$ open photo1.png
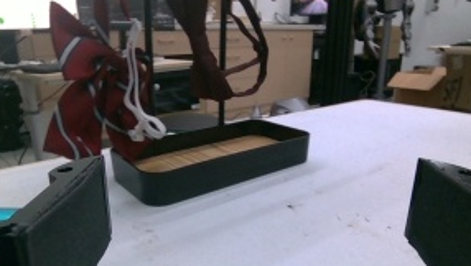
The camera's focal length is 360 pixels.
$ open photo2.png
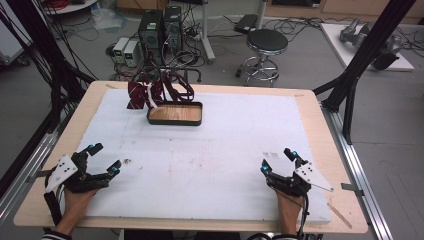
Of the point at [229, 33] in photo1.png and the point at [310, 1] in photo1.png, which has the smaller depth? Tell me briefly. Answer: The point at [229, 33] in photo1.png is closer.
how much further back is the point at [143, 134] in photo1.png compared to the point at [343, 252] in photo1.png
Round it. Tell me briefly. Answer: Something like 9 cm.
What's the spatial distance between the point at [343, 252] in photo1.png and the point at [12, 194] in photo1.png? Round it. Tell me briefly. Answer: Somewhere around 28 cm.
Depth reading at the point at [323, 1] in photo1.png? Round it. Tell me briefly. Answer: It's 366 cm away.
